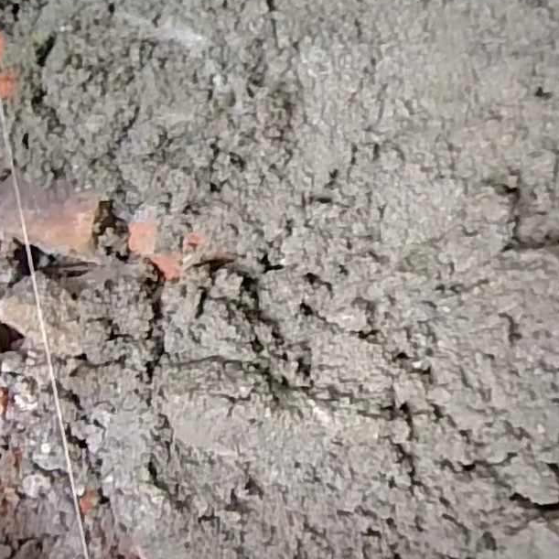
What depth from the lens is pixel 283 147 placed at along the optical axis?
31.5cm

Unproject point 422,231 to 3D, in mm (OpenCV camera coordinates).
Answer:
(71, -25, 324)

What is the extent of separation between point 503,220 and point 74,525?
29.1 cm

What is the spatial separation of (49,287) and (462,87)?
0.811ft

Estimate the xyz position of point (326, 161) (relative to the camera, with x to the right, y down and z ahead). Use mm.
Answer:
(22, -61, 321)

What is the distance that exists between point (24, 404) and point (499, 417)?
0.264 meters

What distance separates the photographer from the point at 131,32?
0.305m

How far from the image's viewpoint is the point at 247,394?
31.3 cm

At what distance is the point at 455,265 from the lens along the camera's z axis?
1.004ft

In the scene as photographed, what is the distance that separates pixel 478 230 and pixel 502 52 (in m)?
0.093

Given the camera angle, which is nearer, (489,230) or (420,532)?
(489,230)

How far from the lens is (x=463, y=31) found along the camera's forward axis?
1.044ft

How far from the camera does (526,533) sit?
1.082ft

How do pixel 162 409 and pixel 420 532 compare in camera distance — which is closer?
pixel 162 409

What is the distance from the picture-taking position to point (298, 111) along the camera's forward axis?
1.045 ft

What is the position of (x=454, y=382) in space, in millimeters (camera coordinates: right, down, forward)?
(85, 52, 322)

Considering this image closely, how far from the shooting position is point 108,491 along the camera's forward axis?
0.333 meters

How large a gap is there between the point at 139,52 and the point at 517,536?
31.4cm

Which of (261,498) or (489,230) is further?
(261,498)

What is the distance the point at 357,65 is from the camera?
0.316 meters

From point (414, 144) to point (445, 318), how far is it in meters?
0.092
